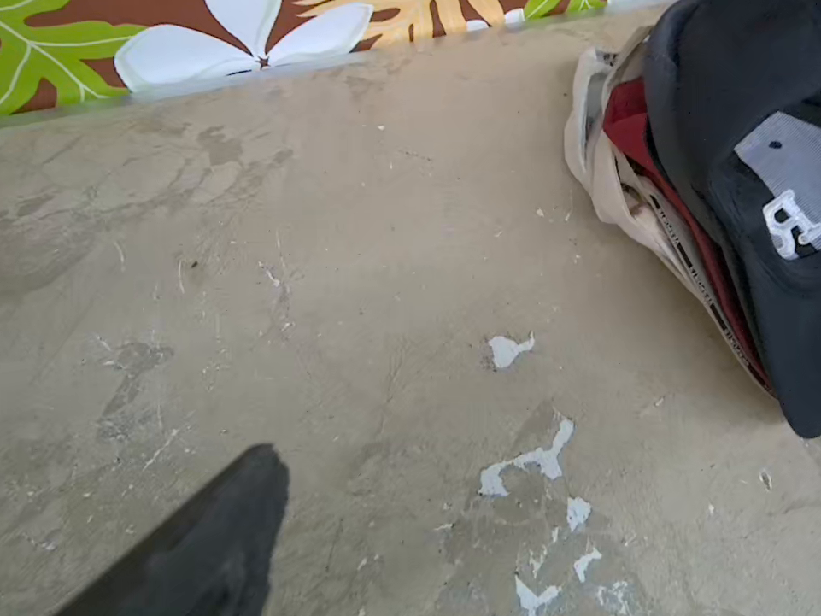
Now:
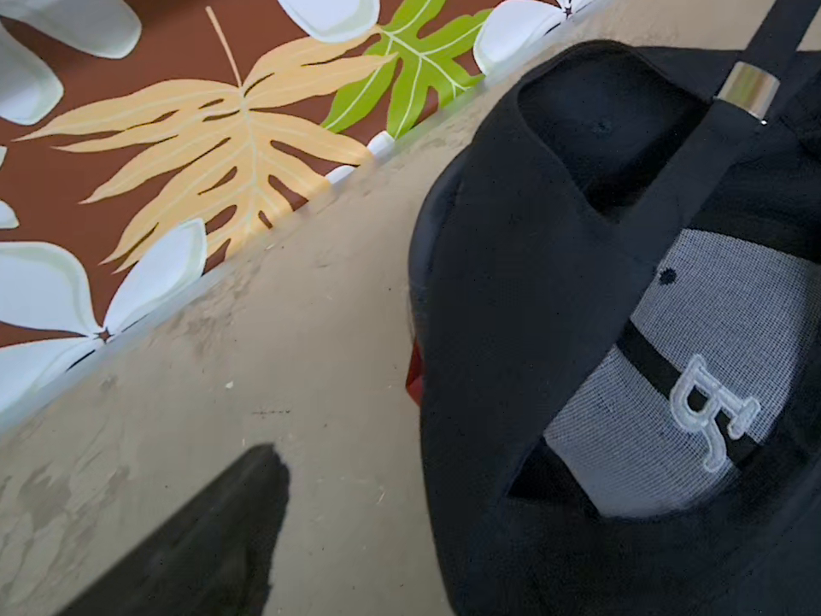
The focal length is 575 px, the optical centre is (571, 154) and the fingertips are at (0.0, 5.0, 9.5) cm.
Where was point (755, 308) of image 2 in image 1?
out of view
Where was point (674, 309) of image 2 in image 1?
[777, 163]
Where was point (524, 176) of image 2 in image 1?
out of view
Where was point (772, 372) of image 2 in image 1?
out of view
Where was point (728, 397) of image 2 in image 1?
[803, 220]
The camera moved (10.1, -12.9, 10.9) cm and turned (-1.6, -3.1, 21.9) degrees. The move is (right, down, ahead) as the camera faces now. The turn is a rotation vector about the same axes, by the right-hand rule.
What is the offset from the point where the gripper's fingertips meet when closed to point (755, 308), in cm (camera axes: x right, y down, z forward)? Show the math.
In image 1: out of view, so can't triangulate
Depth ~ 26.7 cm
Right of the camera ~ 8.6 cm
Down from the camera ~ 6.7 cm
Offset = (right, down, depth) - fingertips = (8.6, 6.7, 26.7) - (0.0, 5.0, 9.5) = (8.6, 1.7, 17.2) cm
Would the fingertips close on that exact spot? no
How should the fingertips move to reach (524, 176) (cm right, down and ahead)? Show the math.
In image 1: out of view, so can't triangulate
Depth ~ 18.4 cm
Right of the camera = (x - centre x) * depth / focal length = (524 - 571) * 18.4 / 575 = -1.5 cm
Down from the camera = (y - centre y) * depth / focal length = (176 - 154) * 18.4 / 575 = 0.7 cm
Offset = (right, down, depth) - fingertips = (-1.5, 0.7, 18.4) - (0.0, 5.0, 9.5) = (-1.5, -4.3, 8.9) cm
Would the fingertips close on that exact spot? no
